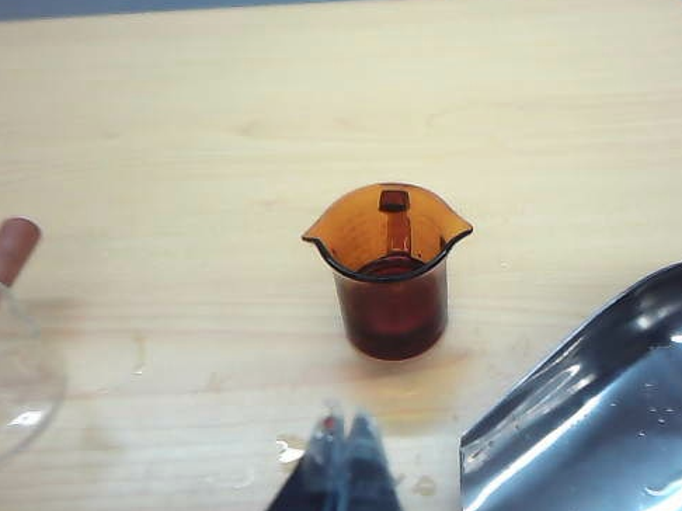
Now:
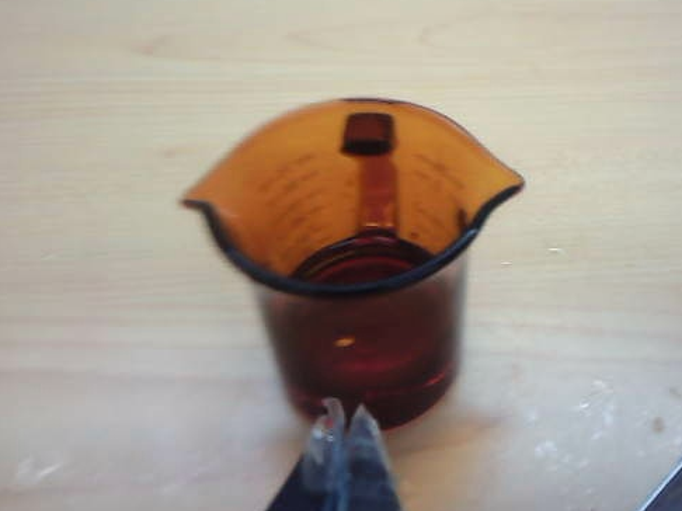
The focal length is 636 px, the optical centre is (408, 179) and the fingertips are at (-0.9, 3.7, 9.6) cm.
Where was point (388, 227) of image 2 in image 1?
[405, 250]
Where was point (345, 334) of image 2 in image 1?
[382, 303]
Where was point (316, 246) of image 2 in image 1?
[366, 260]
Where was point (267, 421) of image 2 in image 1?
[342, 355]
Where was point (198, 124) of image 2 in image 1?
[283, 183]
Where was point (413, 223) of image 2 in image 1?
[418, 249]
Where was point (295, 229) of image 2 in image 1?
[355, 251]
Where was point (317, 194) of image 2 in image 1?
[367, 232]
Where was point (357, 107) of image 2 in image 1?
[388, 187]
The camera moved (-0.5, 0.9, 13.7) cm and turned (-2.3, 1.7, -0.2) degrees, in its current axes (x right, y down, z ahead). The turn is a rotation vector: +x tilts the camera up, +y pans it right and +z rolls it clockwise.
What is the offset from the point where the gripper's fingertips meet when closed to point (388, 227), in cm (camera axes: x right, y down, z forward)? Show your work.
Match in image 1: (405, 250)
Lens distortion: small
Corrected for the turn = (405, 250) rotated by (2.3, -1.7, 0.2) degrees = (386, 224)
Shift in y = 224 - 227 = -3 px, too small to triangulate
Depth by eye ≈ 17.4 cm
Right of the camera = (x - centre x) * depth / focal length = (388 - 408) * 17.4 / 636 = -0.5 cm
Down from the camera = (y - centre y) * depth / focal length = (227 - 179) * 17.4 / 636 = 1.3 cm
From the fingertips = (right, down, depth) - fingertips = (-0.5, 1.3, 17.4) - (-0.9, 3.7, 9.6) = (0.4, -2.4, 7.8) cm
Between the fingers? no
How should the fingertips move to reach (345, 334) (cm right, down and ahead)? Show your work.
Match in image 1: (382, 303)
Lens distortion: small
Corrected for the turn = (382, 303) rotated by (2.3, -1.7, 0.2) degrees = (363, 277)
Shift in y = 277 - 334 = -57 px
Pixels from centre = 277 - 179 = 98 px
Depth = (focal length * move down - pixels from centre * move ahead) / shift = (636 * 0.9 - 98 * 13.7) / (-57) = (572.4 - 1342.6) / (-57) = -770.2 / (-57) = 13.5 cm
Right of the camera = (x - centre x) * depth / focal length = (345 - 408) * 13.5 / 636 = -1.3 cm
Down from the camera = (y - centre y) * depth / focal length = (334 - 179) * 13.5 / 636 = 3.3 cm
From the fingertips = (right, down, depth) - fingertips = (-1.3, 3.3, 13.5) - (-0.9, 3.7, 9.6) = (-0.4, -0.4, 3.9) cm
Between the fingers? no
